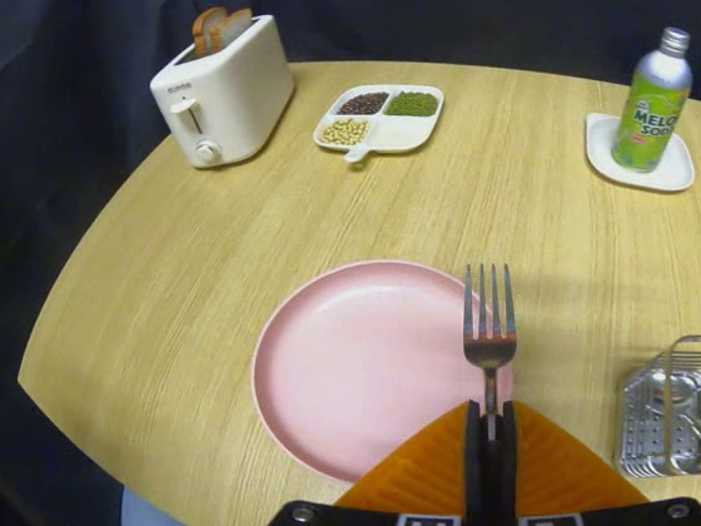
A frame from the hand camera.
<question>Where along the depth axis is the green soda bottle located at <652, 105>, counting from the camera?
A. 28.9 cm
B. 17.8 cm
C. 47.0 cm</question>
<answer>A. 28.9 cm</answer>
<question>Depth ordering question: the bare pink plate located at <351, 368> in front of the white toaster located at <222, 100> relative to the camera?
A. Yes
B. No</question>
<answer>A. Yes</answer>
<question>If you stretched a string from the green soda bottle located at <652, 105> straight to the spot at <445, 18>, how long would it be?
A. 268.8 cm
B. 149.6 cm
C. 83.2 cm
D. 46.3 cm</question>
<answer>D. 46.3 cm</answer>
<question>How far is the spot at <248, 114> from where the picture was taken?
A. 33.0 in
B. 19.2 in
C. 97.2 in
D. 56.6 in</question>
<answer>B. 19.2 in</answer>
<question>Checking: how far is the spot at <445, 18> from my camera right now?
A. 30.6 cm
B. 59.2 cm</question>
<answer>B. 59.2 cm</answer>
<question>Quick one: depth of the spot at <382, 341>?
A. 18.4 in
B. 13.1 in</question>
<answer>B. 13.1 in</answer>
